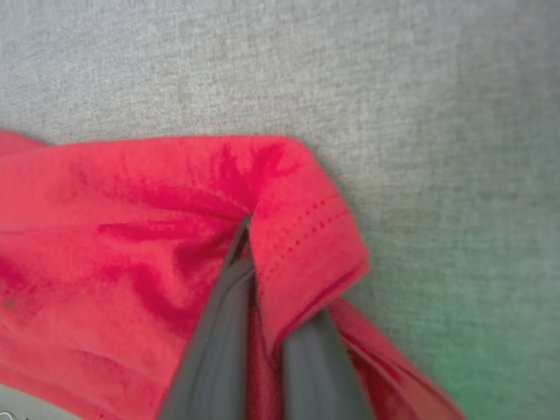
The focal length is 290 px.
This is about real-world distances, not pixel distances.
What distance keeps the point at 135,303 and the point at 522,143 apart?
5.19 inches

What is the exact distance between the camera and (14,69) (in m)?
0.123

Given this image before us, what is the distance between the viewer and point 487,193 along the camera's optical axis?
0.077 meters

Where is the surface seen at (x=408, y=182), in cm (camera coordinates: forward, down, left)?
(8.2, -0.8, -3.6)

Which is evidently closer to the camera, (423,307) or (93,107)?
(423,307)

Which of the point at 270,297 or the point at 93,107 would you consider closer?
the point at 270,297

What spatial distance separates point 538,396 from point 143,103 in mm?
158

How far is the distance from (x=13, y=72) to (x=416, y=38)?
6.78 inches

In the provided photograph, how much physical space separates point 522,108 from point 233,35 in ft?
0.273

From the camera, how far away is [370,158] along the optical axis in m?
0.083

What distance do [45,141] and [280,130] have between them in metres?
0.111

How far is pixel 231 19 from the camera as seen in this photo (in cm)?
8.9

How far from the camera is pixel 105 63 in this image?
10.5cm

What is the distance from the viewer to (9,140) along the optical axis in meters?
0.125

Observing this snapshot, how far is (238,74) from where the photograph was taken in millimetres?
90

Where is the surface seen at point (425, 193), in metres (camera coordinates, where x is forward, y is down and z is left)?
(0.081, -0.005, -0.040)

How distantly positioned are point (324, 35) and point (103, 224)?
4.08 inches

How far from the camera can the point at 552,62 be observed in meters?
0.069

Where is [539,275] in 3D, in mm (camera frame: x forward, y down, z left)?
(77, 17, -68)

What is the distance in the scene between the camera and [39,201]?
0.348ft

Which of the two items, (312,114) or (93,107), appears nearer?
(312,114)
